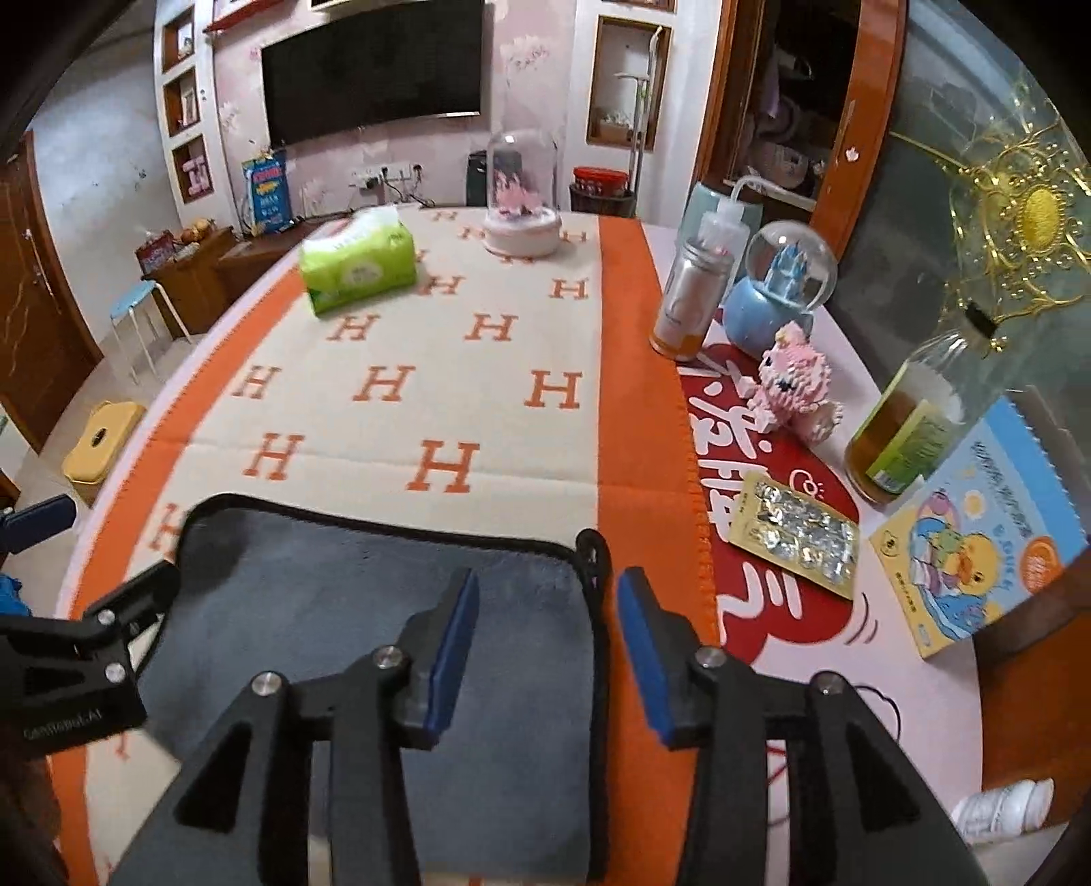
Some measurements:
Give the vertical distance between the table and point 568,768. It's 2.1cm up.
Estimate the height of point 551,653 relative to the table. It's 1.8cm up.
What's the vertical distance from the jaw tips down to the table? I'd estimate 11.2cm.
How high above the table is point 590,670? Its height is 1.9cm.
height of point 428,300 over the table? It's 0.0cm up.
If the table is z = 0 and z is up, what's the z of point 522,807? It's 2.4cm up.
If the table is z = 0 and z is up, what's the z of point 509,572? It's 1.5cm up.
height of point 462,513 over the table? It's 0.0cm up.
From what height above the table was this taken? It's 23.8cm up.
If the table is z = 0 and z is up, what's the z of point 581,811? Its height is 2.5cm.
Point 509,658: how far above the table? Its height is 1.6cm.
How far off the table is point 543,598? Its height is 1.7cm.
